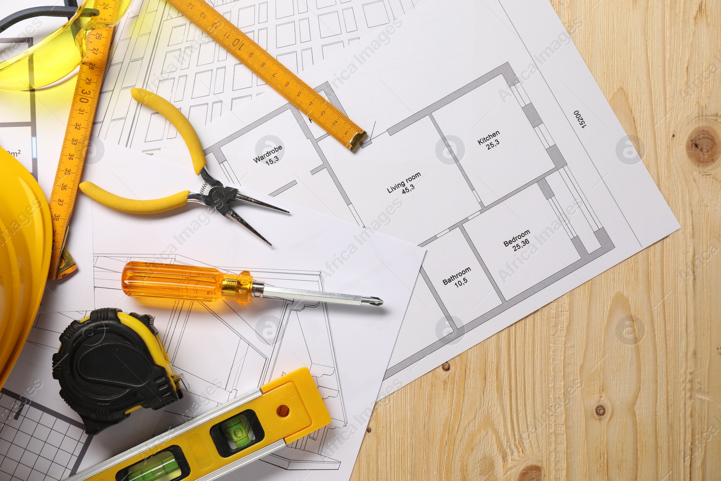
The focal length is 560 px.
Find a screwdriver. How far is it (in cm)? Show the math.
Position in the image: (217, 285)
Edge pixels: (122, 276), (381, 302)
Apparent size = √((381 - 122)² + (302 - 276)²) = 260 px
Physical size ≈ 13.6 cm
Distance from the camera = focal length · physical size / apparent size = 560 · 13.6 / 260 = 29.3 cm
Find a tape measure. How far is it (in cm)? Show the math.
Position in the image: (113, 367)
Edge pixels: (52, 357), (180, 378)
Apparent size = √((180 - 52)² + (378 - 357)²) = 130 px
Physical size ≈ 6.5 cm
Distance from the camera = focal length · physical size / apparent size = 560 · 6.5 / 130 = 28.0 cm
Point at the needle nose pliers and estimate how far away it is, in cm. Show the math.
Position in the image: (181, 198)
Edge pixels: (81, 182), (289, 213)
Apparent size = √((289 - 81)² + (213 - 182)²) = 210 px
Physical size ≈ 11.3 cm
Distance from the camera = focal length · physical size / apparent size = 560 · 11.3 / 210 = 30.1 cm
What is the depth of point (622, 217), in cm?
31.4
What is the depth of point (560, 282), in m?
0.31
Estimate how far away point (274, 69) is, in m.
0.31
